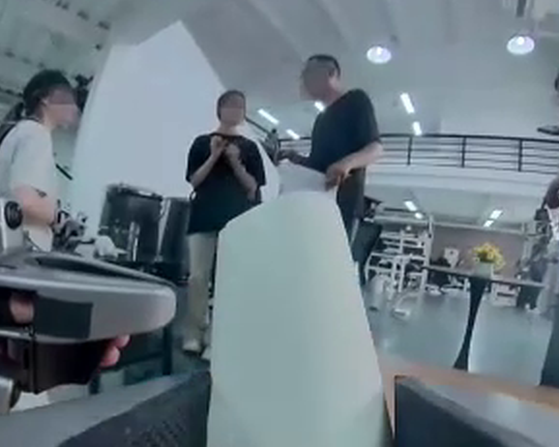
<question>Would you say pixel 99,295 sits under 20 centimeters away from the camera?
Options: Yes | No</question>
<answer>Yes</answer>
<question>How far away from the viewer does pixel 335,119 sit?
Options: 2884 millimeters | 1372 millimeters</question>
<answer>1372 millimeters</answer>
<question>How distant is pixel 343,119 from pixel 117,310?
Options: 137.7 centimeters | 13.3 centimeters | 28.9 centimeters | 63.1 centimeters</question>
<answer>137.7 centimeters</answer>
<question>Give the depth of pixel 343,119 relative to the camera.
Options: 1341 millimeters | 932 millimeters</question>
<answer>1341 millimeters</answer>
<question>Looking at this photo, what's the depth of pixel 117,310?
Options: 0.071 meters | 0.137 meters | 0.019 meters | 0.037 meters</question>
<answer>0.137 meters</answer>
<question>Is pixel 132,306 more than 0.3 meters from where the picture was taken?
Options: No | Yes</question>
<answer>No</answer>
